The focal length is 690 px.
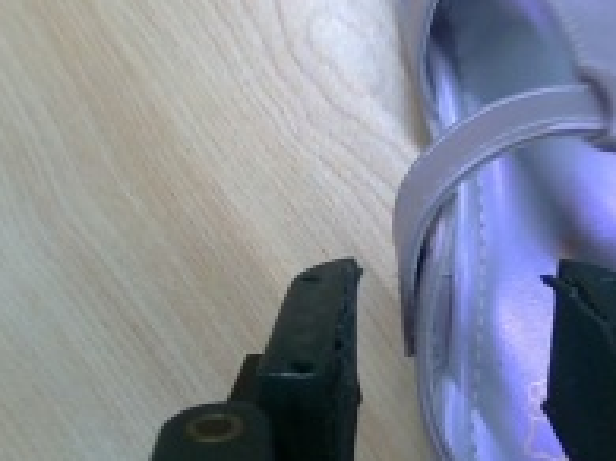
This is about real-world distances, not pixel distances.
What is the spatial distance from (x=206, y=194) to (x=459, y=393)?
3.01 inches

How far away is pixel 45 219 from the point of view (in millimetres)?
175

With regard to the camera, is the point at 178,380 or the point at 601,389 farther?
the point at 178,380

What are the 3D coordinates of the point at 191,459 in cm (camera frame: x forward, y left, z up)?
(6.7, 1.1, -2.2)

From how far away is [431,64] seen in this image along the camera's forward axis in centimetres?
15.1

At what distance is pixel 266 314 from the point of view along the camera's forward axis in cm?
16.4

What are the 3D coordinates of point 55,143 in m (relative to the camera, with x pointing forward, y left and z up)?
(0.178, 0.061, 0.021)

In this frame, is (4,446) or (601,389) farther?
(4,446)

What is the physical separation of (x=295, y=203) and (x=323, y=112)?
0.078 feet

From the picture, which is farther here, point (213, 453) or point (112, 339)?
point (112, 339)

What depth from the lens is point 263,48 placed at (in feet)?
0.574

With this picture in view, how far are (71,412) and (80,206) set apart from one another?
0.160 ft

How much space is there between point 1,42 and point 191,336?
0.088 meters

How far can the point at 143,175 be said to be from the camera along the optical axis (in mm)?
174

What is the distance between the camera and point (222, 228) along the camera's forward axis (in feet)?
0.555

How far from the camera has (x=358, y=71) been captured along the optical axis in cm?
17.1

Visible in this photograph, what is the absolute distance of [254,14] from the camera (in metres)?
0.177
